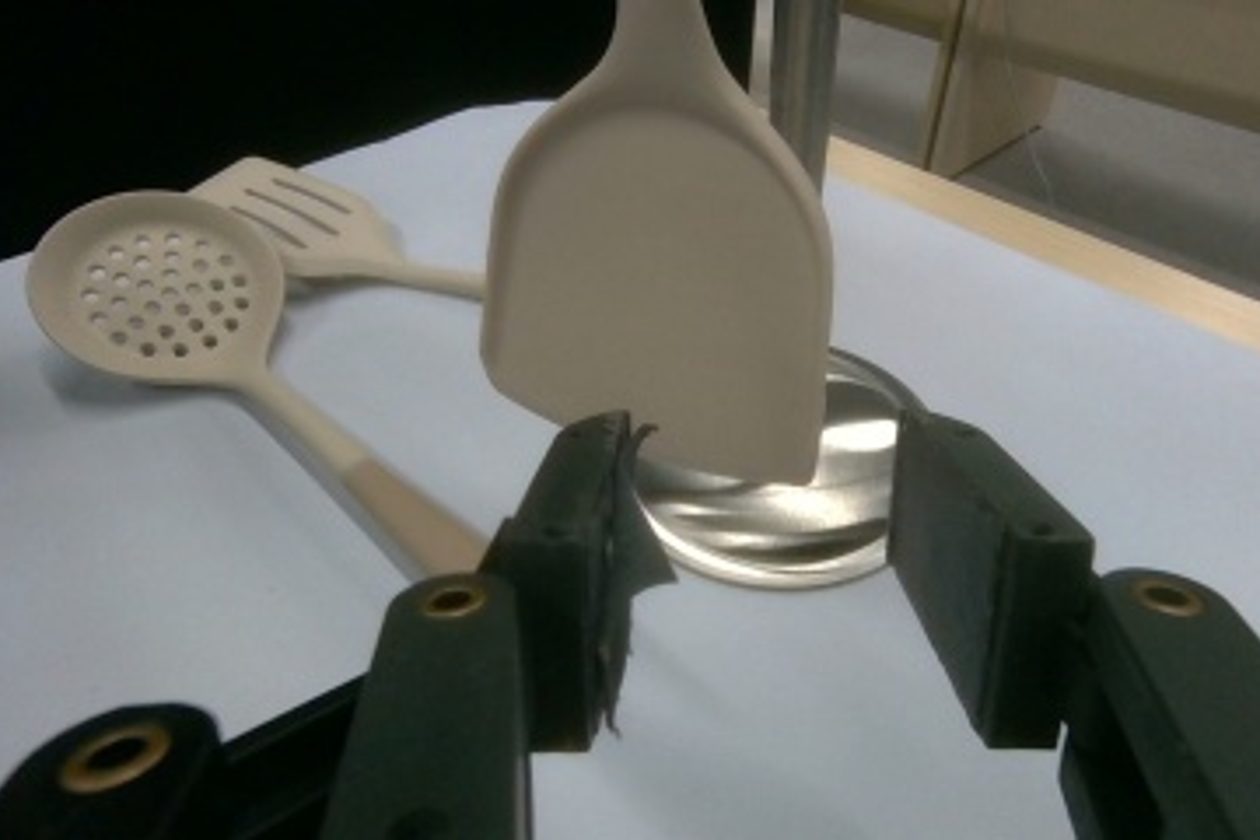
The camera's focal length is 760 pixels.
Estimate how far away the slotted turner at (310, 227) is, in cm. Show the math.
Real size ≈ 13.3 cm
Opposite edges: (212, 178), (434, 289)
Size in pixels = sqrt((434 - 212)^2 + (289 - 178)^2) = 248 px
Depth = focal length * real size / size in pixels = 760 * 13.3 / 248 = 40.8 cm
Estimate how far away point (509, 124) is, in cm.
55.8
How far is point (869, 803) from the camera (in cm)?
22.7
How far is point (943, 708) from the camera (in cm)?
24.8
